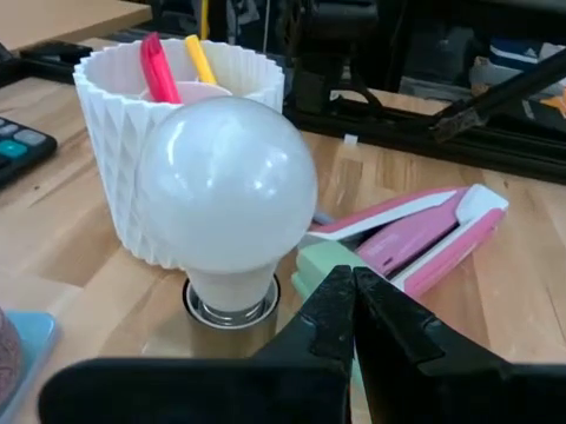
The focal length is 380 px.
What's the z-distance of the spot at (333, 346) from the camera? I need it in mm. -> It's roughly 61 millimeters from the lens.
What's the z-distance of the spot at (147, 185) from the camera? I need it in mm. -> It's roughly 118 millimeters from the lens.
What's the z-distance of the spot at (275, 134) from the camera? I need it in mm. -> It's roughly 118 millimeters from the lens.
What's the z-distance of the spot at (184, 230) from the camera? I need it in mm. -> It's roughly 116 millimeters from the lens.
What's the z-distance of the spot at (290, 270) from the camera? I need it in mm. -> It's roughly 271 millimeters from the lens.
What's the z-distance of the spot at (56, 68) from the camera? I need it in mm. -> It's roughly 487 millimeters from the lens.
